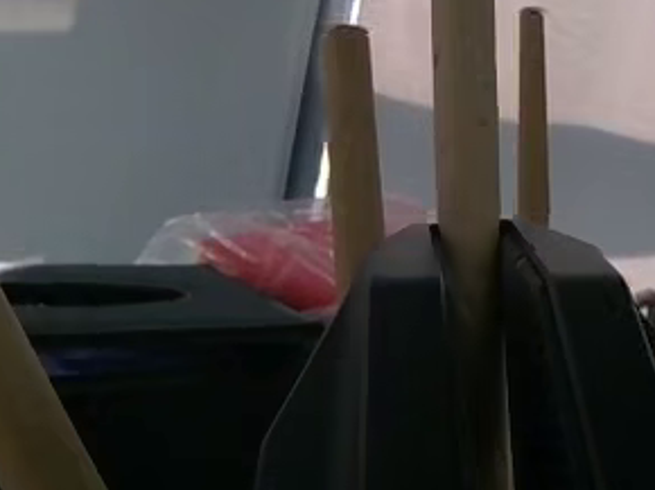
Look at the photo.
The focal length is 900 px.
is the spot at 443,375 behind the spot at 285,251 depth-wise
no
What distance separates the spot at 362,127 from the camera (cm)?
~13.8 centimeters
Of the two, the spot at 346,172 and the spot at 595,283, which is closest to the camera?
the spot at 595,283
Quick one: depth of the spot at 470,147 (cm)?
~9.2 centimeters
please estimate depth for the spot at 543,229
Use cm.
~8.9 centimeters
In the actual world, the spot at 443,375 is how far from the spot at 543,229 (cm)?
~2.9 centimeters
